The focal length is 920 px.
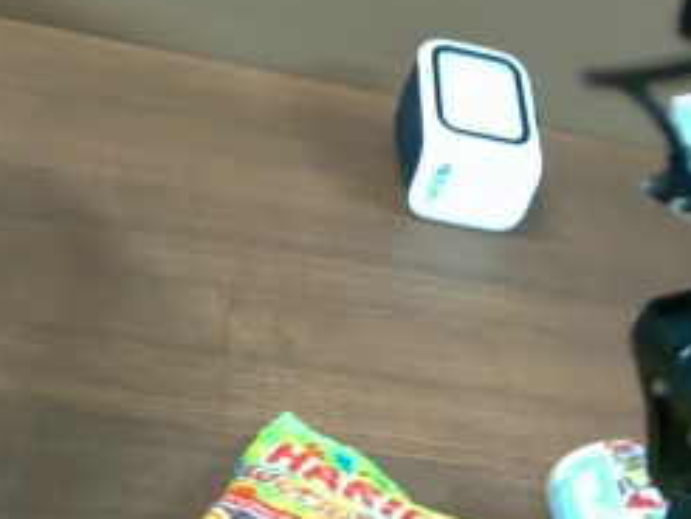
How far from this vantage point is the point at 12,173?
56.9 cm

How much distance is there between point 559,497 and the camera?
1.547 ft

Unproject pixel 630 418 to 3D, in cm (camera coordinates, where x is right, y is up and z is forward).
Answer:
(16.7, -9.4, 58.4)

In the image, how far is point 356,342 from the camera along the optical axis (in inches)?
21.92

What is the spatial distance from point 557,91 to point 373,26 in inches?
6.96

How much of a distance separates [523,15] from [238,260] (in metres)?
0.348

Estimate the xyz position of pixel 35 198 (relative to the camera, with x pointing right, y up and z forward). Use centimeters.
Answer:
(-19.7, 3.8, 56.0)

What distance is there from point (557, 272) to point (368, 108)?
20.7 cm

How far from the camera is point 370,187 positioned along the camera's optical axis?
0.681 m

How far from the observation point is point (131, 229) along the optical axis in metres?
0.566

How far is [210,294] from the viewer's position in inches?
21.46

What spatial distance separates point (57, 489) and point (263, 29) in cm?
45.1

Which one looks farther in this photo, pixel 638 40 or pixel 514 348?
pixel 638 40

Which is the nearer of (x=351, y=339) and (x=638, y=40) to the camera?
(x=351, y=339)

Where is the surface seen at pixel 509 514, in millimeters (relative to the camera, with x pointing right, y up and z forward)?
(82, -131, 498)

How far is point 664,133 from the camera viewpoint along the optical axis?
38.5 centimetres

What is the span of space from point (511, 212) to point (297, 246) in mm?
167

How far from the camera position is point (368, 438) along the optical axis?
1.653ft

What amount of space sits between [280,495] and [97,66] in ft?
1.347

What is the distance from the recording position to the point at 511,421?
1.800 feet

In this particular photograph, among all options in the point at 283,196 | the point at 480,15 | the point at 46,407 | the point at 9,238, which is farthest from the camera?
the point at 480,15

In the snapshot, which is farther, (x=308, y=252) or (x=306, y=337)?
(x=308, y=252)

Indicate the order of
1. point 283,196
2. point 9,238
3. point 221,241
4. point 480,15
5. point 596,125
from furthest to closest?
point 596,125, point 480,15, point 283,196, point 221,241, point 9,238
